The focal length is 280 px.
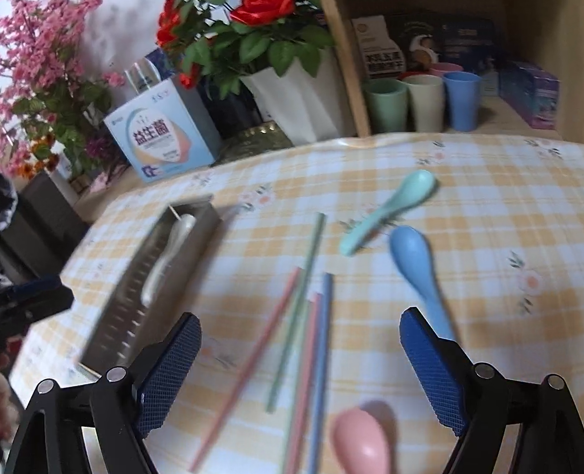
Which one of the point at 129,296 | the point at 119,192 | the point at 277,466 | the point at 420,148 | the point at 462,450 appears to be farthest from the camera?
the point at 119,192

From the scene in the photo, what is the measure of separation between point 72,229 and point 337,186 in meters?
0.864

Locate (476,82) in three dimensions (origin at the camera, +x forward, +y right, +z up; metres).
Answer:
(0.344, 0.309, 0.264)

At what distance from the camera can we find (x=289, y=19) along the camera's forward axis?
0.300m

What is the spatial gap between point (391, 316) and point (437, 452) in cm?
12.3

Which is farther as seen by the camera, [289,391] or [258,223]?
[258,223]

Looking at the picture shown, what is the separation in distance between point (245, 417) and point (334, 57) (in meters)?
0.464

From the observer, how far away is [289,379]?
0.211 m

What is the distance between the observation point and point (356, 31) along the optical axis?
445mm

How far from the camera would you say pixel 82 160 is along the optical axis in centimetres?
83.3

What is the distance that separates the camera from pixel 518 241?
0.723ft

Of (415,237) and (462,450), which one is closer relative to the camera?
(462,450)

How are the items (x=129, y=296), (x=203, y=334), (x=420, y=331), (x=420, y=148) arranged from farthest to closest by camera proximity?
(x=420, y=148) → (x=129, y=296) → (x=203, y=334) → (x=420, y=331)

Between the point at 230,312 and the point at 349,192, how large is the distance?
0.681 ft

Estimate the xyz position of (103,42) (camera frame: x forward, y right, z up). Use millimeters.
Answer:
(667, -698, 722)

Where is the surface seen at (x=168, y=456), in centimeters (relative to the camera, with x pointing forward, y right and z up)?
(17.8, -11.5, -19.9)

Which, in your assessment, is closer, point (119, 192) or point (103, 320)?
point (103, 320)

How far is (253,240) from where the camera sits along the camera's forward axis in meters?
0.349

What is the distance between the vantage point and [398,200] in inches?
11.91

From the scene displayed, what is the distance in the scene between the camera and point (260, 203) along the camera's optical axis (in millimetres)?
401

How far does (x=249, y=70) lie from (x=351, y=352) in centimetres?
39.4

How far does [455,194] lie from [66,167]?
147.8 centimetres

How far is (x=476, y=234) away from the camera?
0.247 metres
